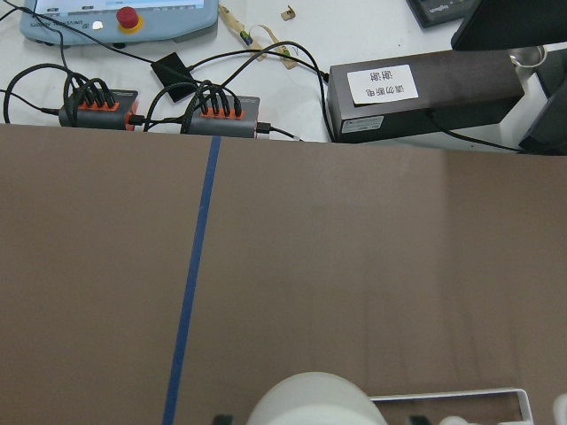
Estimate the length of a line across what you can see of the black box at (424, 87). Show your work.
Real size ≈ 9.9 cm
Endpoints: (420, 55), (430, 132)
Size in the image = √((430 - 420)² + (132 - 55)²) = 78 px
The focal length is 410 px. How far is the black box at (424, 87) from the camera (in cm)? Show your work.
Depth = focal length × real size / size in the image = 410 × 9.9 / 78 = 52.0 cm
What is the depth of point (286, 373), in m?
0.37
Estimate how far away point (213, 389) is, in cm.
37.0
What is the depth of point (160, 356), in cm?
38.0
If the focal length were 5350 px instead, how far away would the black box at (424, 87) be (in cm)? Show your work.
Depth = focal length × real size / size in the image = 5350 × 9.9 / 78 = 679.0 cm
